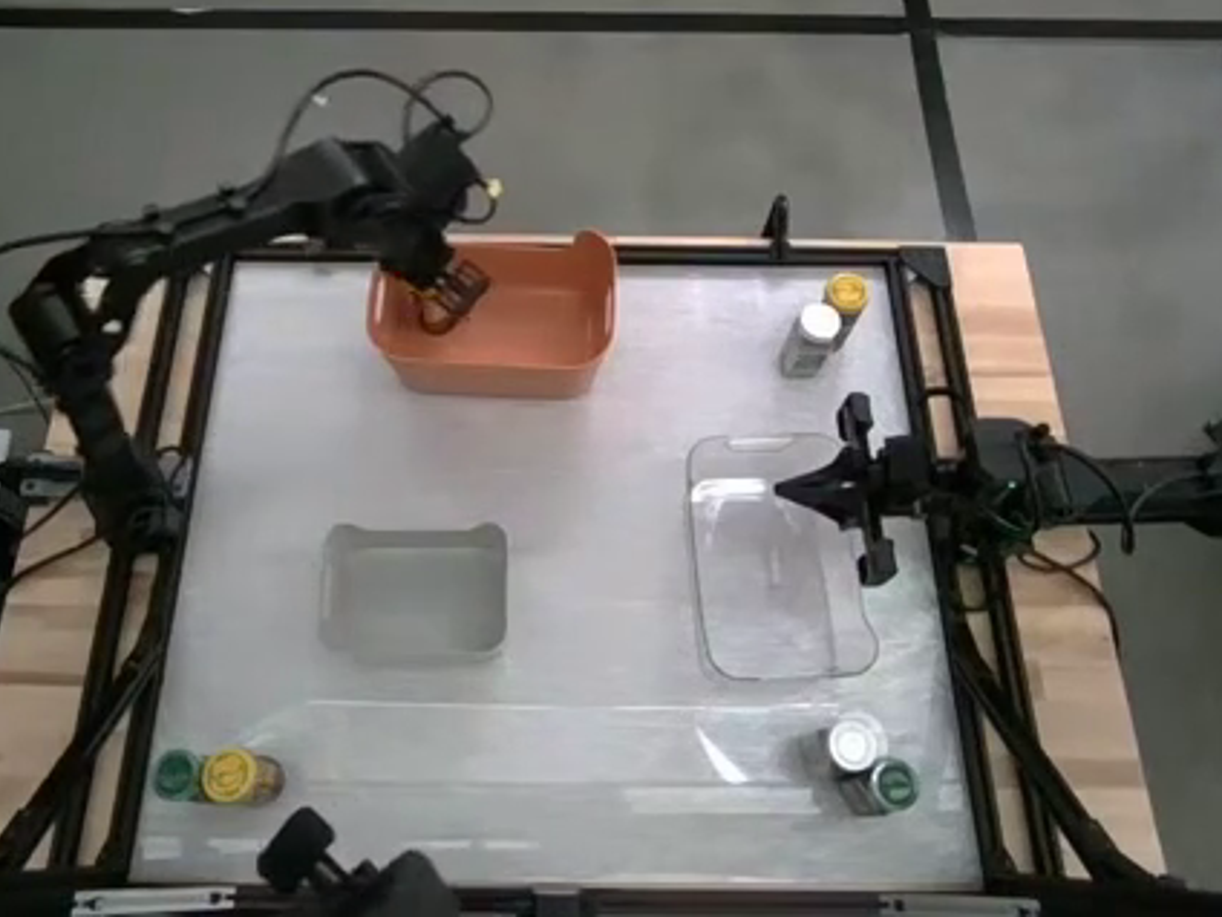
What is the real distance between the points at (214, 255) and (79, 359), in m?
0.128
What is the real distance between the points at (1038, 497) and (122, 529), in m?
0.880
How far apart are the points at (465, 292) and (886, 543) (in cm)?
46.1
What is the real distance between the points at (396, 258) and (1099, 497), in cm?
69.6
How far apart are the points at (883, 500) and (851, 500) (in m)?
0.030
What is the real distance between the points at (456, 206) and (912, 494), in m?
0.505
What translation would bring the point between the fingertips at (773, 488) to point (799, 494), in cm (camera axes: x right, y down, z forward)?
2.2, 0.4, -1.2
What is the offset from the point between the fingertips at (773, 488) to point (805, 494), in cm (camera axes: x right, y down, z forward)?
2.7, 0.4, -1.3
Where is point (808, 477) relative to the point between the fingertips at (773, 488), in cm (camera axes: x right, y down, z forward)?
3.1, -1.2, -0.7
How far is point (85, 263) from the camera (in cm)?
71.8
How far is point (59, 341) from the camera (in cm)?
69.0
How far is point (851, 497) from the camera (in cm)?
84.8
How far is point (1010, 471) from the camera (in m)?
0.776
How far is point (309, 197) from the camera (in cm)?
74.4
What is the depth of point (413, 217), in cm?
87.7
